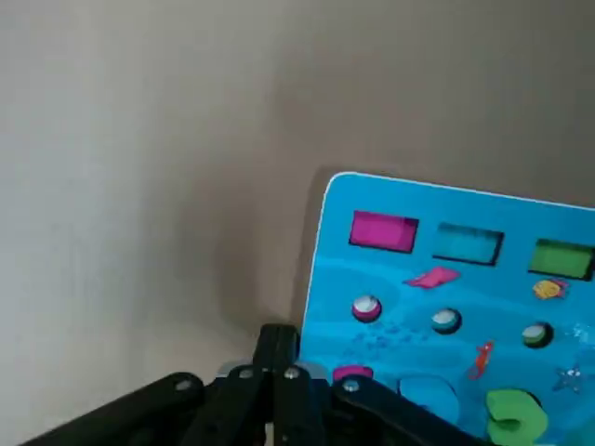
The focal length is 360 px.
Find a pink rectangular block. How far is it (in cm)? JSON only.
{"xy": [381, 231], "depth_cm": 14.0}
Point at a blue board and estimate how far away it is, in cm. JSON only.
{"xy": [496, 297], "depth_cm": 14.4}
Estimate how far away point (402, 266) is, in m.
0.141
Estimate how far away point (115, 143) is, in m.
0.139
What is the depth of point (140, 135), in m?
0.138
